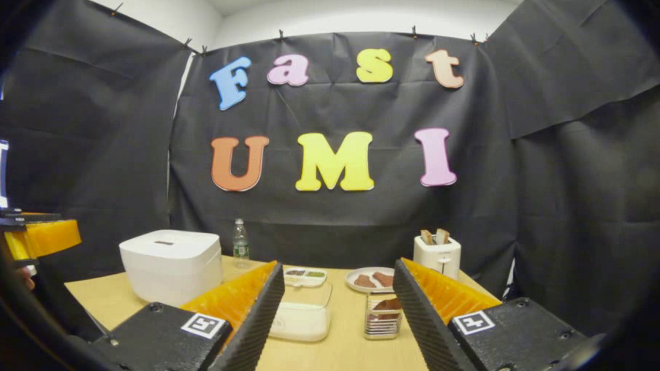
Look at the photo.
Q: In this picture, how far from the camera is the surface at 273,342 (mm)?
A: 377 mm.
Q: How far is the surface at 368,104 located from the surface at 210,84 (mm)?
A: 929 mm.
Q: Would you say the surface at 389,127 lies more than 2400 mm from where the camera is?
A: No.
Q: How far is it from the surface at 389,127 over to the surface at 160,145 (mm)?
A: 1185 mm.
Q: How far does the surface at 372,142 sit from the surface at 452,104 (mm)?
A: 468 mm.
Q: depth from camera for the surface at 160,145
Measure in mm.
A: 1014 mm.
